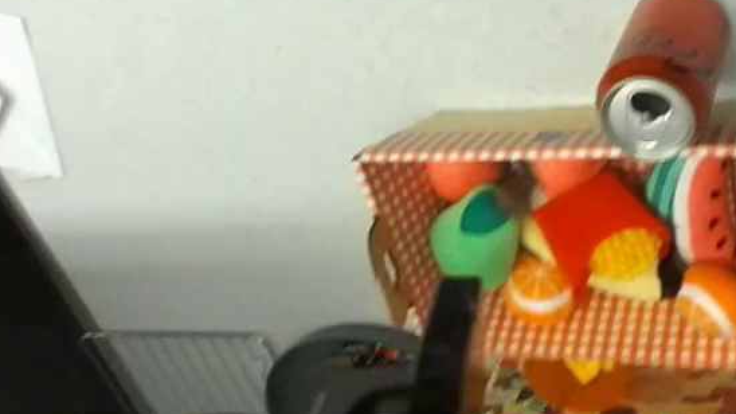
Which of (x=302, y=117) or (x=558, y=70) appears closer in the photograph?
(x=558, y=70)

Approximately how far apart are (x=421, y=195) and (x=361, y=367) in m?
0.282

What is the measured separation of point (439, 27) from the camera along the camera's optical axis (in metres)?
0.722

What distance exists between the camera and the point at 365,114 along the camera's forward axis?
0.800 meters

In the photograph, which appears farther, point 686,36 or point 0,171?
point 0,171

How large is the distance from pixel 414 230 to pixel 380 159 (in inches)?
3.21

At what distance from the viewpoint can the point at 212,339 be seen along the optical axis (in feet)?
3.480

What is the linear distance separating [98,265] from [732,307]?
2.202ft

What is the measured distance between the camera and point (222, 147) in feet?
2.915

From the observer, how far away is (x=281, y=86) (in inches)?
32.30

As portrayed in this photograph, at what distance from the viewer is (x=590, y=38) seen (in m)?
0.672

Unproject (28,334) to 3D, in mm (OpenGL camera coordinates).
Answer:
(-370, -141, -1192)

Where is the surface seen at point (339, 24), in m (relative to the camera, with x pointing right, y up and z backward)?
(-0.020, 0.138, -0.759)

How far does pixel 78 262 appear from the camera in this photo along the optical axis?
3.532 ft

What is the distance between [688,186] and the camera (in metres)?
0.623

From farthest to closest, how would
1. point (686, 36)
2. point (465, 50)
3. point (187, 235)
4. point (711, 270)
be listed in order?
point (187, 235)
point (465, 50)
point (711, 270)
point (686, 36)

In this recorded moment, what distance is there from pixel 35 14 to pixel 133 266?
0.901 feet

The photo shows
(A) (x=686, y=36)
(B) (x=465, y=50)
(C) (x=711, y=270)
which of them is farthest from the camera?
(B) (x=465, y=50)

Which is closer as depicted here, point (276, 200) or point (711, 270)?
point (711, 270)

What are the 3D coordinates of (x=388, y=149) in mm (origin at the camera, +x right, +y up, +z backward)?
(15, 39, -685)

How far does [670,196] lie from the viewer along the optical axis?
63.9 centimetres

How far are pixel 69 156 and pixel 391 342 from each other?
0.347 m

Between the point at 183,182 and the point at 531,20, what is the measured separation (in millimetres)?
391
